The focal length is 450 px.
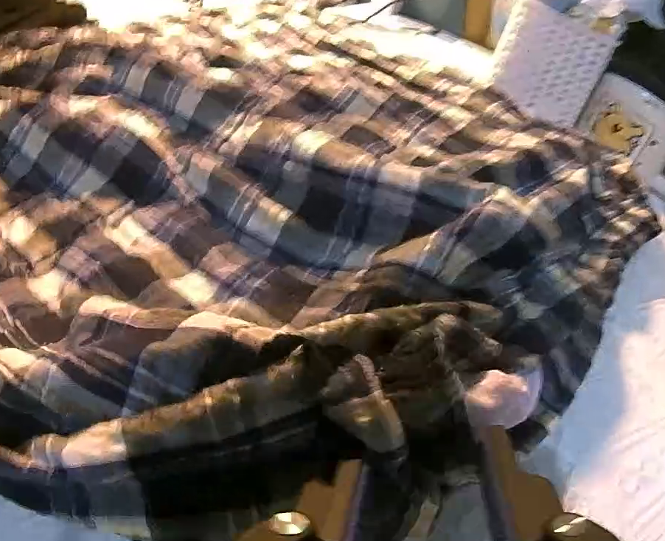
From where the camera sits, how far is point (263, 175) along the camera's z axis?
0.20 m

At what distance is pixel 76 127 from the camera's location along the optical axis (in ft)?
0.67

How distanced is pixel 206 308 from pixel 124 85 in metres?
0.17

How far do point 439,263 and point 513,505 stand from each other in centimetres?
9.7

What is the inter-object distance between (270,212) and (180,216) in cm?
4.2

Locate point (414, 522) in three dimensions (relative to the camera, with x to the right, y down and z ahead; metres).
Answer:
(0.020, 0.069, 0.110)

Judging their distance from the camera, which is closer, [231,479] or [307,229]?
[231,479]

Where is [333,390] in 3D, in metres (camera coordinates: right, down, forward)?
(0.000, 0.029, 0.107)

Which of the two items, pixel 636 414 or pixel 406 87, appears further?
pixel 406 87

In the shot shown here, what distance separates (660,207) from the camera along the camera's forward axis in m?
0.34

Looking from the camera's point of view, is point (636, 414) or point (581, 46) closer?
point (636, 414)

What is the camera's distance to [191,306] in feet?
0.52

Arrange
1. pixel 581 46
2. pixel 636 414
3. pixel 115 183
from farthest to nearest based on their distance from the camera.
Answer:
pixel 581 46 → pixel 115 183 → pixel 636 414

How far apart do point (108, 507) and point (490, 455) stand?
0.325ft

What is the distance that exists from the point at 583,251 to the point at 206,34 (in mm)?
356

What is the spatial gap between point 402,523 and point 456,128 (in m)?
0.24

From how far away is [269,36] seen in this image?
0.38 meters

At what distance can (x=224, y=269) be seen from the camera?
178 mm

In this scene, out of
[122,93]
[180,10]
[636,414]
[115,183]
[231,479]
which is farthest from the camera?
[180,10]

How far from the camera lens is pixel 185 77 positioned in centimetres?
23.9

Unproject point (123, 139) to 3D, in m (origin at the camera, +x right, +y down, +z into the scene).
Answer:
(-0.106, -0.066, 0.204)

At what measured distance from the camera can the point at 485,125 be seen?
0.910 ft

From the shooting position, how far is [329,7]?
499mm
